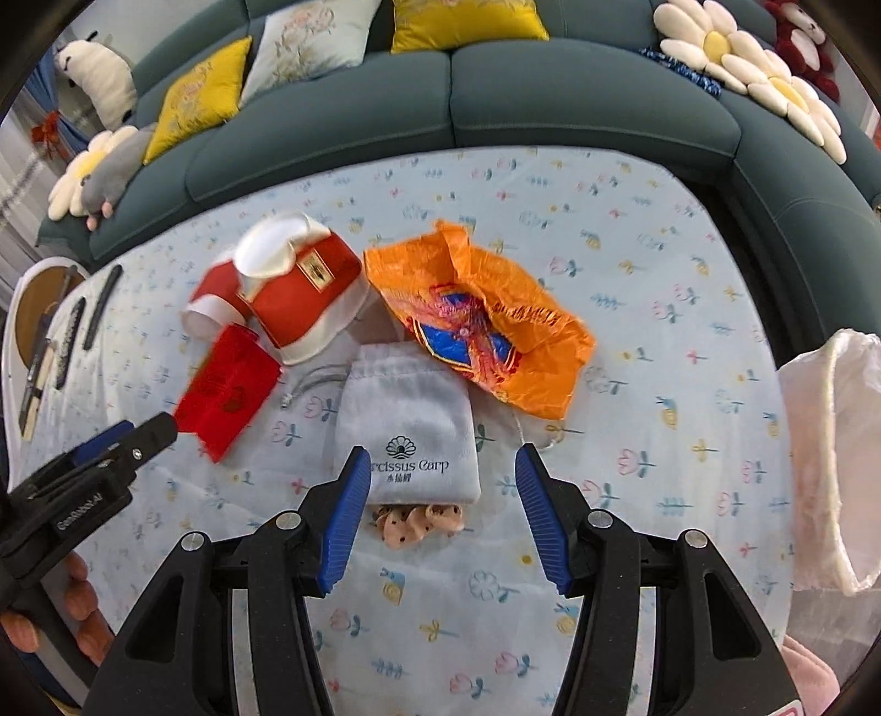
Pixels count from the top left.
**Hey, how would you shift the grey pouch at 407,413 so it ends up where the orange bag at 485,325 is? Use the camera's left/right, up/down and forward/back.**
right 4.4 centimeters, then up 5.0 centimeters, then forward 2.2 centimeters

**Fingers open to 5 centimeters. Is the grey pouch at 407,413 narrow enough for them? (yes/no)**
no

